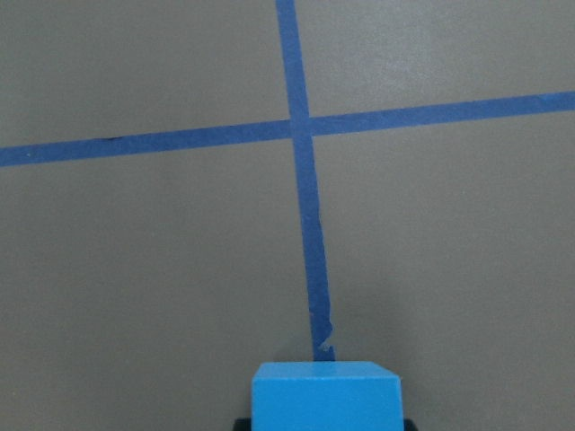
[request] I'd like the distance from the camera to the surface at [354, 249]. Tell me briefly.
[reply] Roughly 0.195 metres from the viewpoint.
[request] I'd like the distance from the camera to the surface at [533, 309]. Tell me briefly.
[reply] Roughly 0.188 metres from the viewpoint.
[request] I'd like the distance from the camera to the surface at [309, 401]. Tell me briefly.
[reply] Roughly 0.132 metres from the viewpoint.
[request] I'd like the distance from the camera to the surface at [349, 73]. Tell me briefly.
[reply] Roughly 0.212 metres from the viewpoint.
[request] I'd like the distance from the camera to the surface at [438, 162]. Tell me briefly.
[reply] Roughly 0.202 metres from the viewpoint.
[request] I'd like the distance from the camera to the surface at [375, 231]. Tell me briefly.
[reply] Roughly 0.196 metres from the viewpoint.
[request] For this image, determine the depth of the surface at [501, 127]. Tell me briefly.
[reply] It's 0.204 metres away.
